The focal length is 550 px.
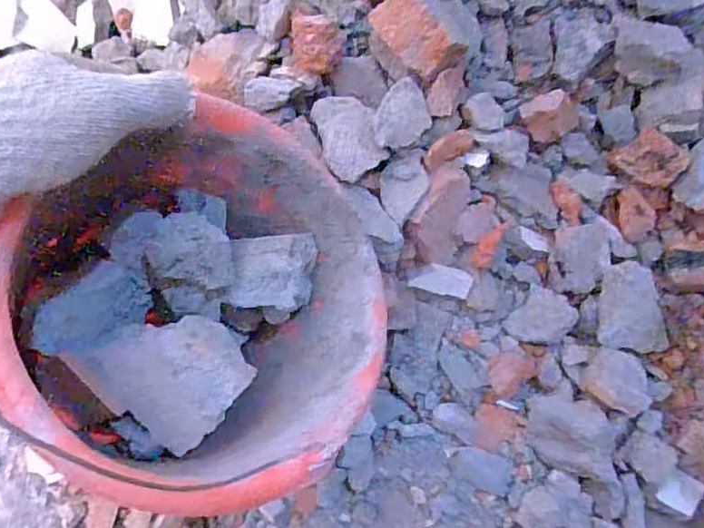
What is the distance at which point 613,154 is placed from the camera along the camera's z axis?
489 millimetres

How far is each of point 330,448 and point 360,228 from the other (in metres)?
0.164

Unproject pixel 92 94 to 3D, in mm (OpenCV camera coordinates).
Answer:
(-117, -76, 242)

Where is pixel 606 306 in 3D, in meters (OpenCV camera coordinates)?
(0.206, 0.034, 0.465)

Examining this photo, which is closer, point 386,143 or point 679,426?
point 386,143

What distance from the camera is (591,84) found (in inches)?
19.13

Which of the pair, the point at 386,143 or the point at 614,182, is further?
the point at 614,182

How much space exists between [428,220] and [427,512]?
245 mm

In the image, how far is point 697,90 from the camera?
1.521 ft

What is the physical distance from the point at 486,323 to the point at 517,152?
146mm

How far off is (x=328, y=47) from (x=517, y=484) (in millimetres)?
384

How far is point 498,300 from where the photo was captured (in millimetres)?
484

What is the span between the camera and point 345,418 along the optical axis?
0.325 metres

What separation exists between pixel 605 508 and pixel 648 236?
228 millimetres

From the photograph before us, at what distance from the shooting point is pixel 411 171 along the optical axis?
1.471 feet

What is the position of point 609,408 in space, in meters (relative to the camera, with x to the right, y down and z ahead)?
(0.209, 0.118, 0.467)

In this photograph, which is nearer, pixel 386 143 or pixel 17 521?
pixel 386 143

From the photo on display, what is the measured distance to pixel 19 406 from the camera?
0.715 ft

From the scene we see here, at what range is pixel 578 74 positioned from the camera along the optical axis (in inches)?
18.63

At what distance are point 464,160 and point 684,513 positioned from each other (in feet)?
1.102

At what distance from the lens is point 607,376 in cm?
46.8
